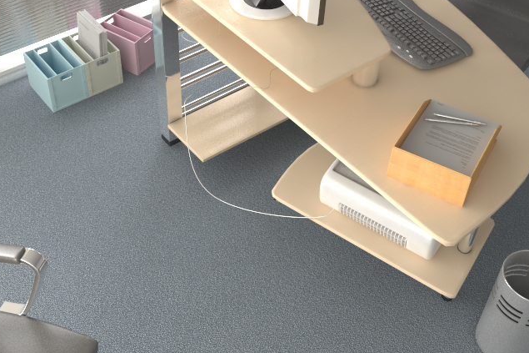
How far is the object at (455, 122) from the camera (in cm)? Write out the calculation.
Edges: (427, 118), (485, 125)
Real size ≈ 17.4 cm
Apparent size = √((485 - 427)² + (125 - 118)²) = 58 px
Focal length ≈ 740 px
Depth = focal length × real size / apparent size = 740 × 17.4 / 58 = 222.0 cm
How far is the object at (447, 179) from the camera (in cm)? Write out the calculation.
Edges: (387, 170), (481, 170)
Real size ≈ 27.4 cm
Apparent size = 481 - 387 = 94 px
Depth = focal length × real size / apparent size = 740 × 27.4 / 94 = 215.7 cm
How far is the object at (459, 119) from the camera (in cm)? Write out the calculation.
Edges: (433, 114), (486, 125)
Real size ≈ 16.0 cm
Apparent size = √((486 - 433)² + (125 - 114)²) = 54 px
Depth = focal length × real size / apparent size = 740 × 16.0 / 54 = 219.3 cm
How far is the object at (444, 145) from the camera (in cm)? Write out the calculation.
Edges: (402, 132), (483, 167)
Real size ≈ 25.2 cm
Apparent size = √((483 - 402)² + (167 - 132)²) = 88 px
Depth = focal length × real size / apparent size = 740 × 25.2 / 88 = 211.9 cm
